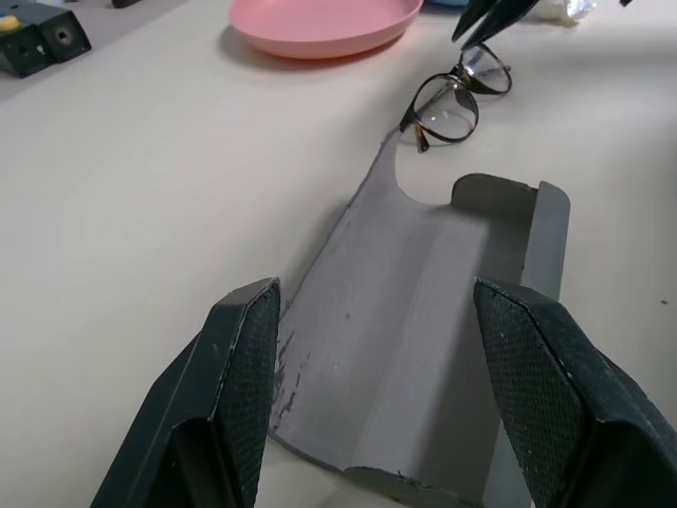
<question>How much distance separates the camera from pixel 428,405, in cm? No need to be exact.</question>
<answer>16</answer>
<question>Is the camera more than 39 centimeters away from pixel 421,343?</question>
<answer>no</answer>
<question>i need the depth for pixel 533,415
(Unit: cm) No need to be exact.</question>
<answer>7</answer>
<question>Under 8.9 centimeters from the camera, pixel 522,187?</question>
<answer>no</answer>
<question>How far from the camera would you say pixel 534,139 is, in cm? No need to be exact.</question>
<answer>26</answer>
